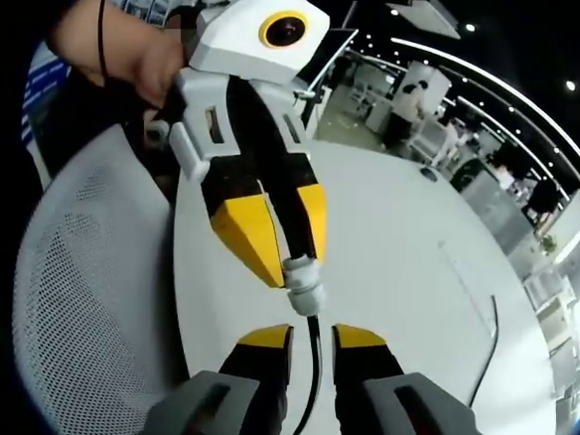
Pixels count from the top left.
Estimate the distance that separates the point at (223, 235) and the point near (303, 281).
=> 4.5 cm.
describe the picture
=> a wrist-camera view of a white and black gripper with yellow tips holding a white fitting on a black cable over a pale table, with an office and people in the background.
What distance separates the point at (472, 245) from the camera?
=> 51.5 cm.
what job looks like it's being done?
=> it looks like a cable with a white fitting on its end is being handled with two grippers.
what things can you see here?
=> two grippers, a white connector, black cable, table, mesh chair, people
